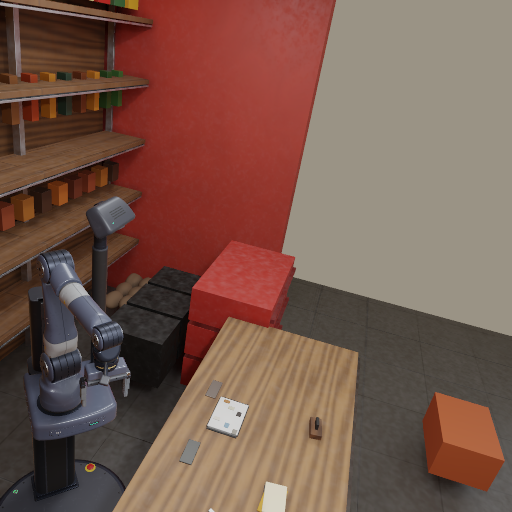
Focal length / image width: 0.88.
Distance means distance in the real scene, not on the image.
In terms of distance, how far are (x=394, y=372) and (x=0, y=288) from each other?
3.000 meters

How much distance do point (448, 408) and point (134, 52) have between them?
10.645ft

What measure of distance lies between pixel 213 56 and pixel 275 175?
934 millimetres

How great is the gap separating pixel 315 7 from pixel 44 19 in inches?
65.26

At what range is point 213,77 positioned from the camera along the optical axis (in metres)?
3.231

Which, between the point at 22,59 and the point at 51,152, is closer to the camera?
the point at 22,59

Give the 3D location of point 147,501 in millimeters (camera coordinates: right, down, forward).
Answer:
(-369, 835, 1546)

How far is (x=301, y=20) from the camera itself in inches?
116.30

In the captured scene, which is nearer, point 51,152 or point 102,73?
point 51,152

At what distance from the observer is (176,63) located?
3258mm

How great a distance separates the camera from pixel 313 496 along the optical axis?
1.671 m

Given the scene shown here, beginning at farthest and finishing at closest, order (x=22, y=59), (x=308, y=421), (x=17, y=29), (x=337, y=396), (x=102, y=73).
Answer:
(x=102, y=73) > (x=22, y=59) > (x=17, y=29) > (x=337, y=396) > (x=308, y=421)

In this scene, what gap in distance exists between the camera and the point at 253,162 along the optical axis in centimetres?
339.9

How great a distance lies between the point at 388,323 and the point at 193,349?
234.8 cm

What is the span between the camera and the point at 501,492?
2.834 m

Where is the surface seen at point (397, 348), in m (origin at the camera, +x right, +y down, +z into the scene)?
(1.267, 0.828, 4.069)

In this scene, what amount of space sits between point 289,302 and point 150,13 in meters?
2.728

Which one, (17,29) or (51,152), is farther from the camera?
(51,152)

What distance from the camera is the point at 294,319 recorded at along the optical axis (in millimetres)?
4209

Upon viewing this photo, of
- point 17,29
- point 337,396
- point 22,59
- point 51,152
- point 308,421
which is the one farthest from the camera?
point 51,152

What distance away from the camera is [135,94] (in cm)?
342.1

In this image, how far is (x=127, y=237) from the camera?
12.795ft

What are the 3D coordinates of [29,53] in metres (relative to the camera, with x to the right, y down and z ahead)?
(-1.319, -1.179, 2.647)
